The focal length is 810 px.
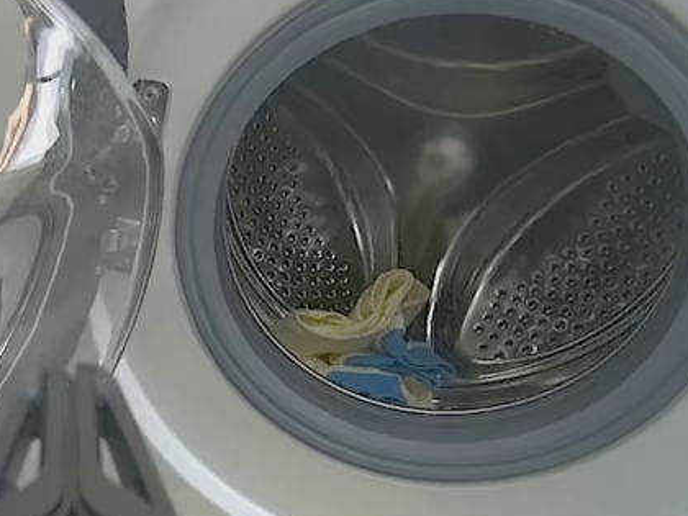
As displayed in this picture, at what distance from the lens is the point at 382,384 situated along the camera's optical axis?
2.483 feet

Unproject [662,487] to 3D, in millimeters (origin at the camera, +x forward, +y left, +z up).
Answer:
(575, -188, -143)

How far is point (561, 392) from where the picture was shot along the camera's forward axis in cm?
58.4

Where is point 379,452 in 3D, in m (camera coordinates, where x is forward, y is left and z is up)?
(0.603, -0.023, -0.139)

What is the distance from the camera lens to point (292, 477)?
2.029 ft

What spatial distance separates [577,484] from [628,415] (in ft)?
0.193

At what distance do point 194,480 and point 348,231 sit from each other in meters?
0.326

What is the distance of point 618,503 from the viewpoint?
1.912ft

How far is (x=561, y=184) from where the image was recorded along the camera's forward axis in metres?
0.824

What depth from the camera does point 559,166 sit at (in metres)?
0.820

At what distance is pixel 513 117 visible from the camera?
2.663 feet

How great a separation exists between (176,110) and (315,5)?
0.368 feet

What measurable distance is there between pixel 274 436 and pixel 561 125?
0.394 meters

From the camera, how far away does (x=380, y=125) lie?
2.725ft

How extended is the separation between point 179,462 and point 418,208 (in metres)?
0.367

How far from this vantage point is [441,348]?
824 mm

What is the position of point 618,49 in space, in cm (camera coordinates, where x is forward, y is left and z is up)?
(50.7, -14.3, 11.3)

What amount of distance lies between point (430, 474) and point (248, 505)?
135mm
